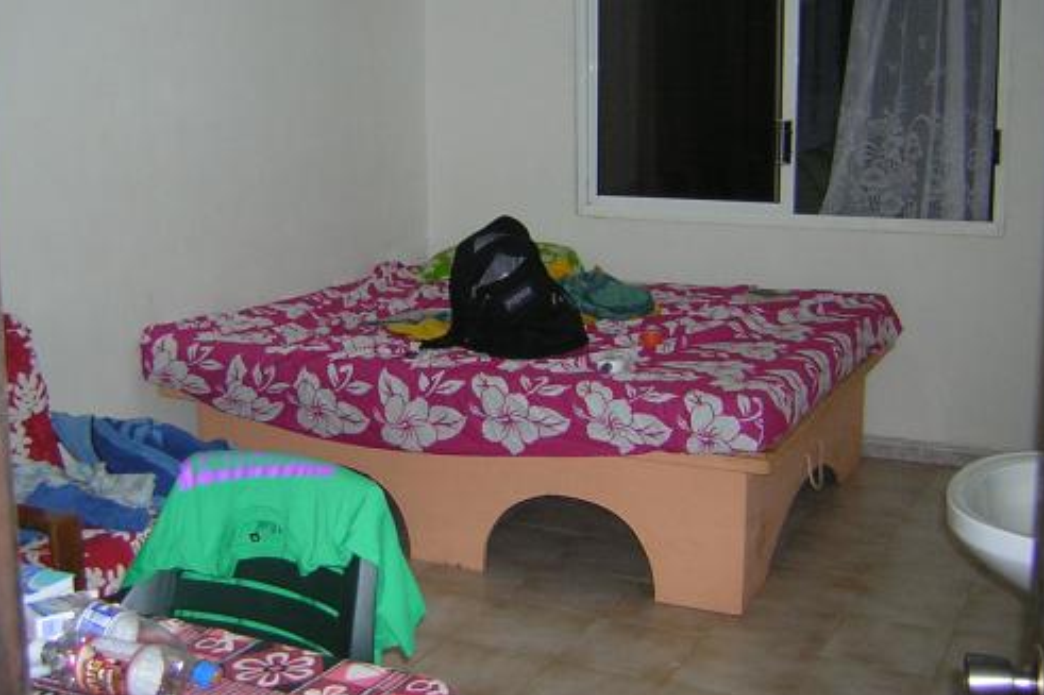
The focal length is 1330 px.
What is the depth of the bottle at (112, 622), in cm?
174.5
